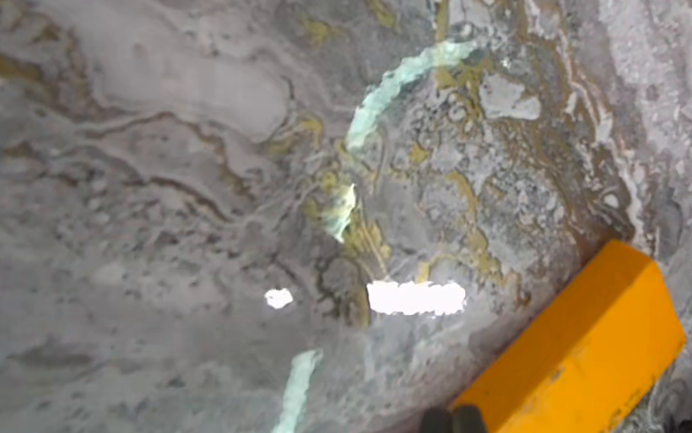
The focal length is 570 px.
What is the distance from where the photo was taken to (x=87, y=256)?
0.310 ft

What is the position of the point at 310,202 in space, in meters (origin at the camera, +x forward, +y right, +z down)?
(0.103, -0.005, -0.003)

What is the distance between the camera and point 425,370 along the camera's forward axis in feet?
0.411

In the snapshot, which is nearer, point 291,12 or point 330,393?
point 291,12

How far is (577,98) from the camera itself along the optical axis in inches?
4.56

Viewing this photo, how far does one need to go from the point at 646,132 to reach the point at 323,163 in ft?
0.263

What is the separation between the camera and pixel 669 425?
167 millimetres

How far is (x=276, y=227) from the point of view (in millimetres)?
103

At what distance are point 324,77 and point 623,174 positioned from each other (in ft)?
0.255

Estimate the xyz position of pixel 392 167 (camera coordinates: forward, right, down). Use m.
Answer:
(0.106, 0.009, -0.009)

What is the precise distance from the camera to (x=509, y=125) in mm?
112

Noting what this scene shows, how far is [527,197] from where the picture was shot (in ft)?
0.392

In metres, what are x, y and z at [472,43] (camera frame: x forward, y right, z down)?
(0.103, 0.024, -0.031)

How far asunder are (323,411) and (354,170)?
4.5 cm

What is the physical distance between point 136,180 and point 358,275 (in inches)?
1.63

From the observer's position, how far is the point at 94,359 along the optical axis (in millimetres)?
101

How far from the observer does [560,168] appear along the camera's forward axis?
4.74 inches

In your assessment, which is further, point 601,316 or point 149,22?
point 601,316

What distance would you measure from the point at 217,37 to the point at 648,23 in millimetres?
94

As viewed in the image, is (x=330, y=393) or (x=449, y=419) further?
(x=330, y=393)
